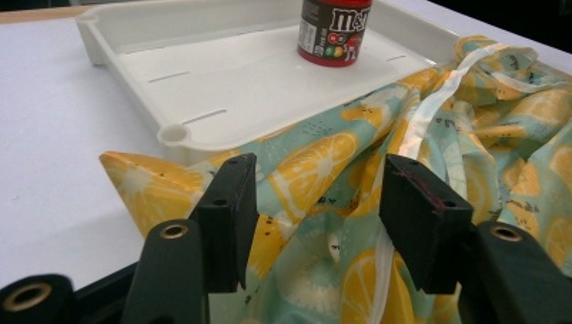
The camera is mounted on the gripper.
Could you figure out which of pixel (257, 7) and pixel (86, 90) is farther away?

Pixel (257, 7)

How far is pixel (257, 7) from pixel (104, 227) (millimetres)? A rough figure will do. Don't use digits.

Two hundred eighty-five millimetres

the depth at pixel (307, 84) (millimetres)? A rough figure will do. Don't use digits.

Two hundred eighty-one millimetres

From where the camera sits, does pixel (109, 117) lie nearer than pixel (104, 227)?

No

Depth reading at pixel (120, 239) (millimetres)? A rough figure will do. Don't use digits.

One hundred fifty-four millimetres

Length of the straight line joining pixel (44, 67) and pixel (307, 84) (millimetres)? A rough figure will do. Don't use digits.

Two hundred eighteen millimetres

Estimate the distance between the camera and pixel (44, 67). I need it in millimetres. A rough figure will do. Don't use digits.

Two hundred fifty-two millimetres

